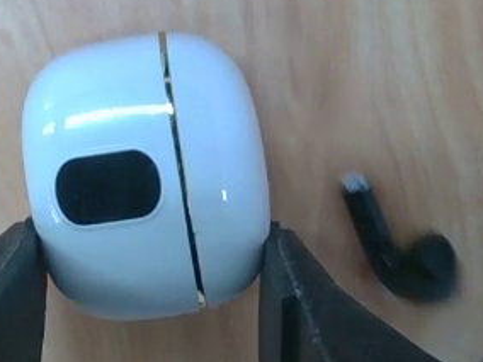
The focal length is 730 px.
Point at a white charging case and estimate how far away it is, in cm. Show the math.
Pixel: (145, 174)
Edge pixels: (126, 38), (166, 315)
Size in pixels = √((166 - 126)² + (315 - 38)²) = 280 px
Physical size ≈ 5.2 cm
Distance = focal length × physical size / size in pixels = 730 × 5.2 / 280 = 13.6 cm
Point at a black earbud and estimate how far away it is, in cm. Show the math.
Pixel: (415, 271)
Edge pixels: (349, 213), (454, 292)
Size in pixels = √((454 - 349)² + (292 - 213)²) = 131 px
Physical size ≈ 2.7 cm
Distance = focal length × physical size / size in pixels = 730 × 2.7 / 131 = 15.0 cm
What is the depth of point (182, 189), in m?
0.130
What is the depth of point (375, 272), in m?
0.154
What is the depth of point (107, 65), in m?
0.133
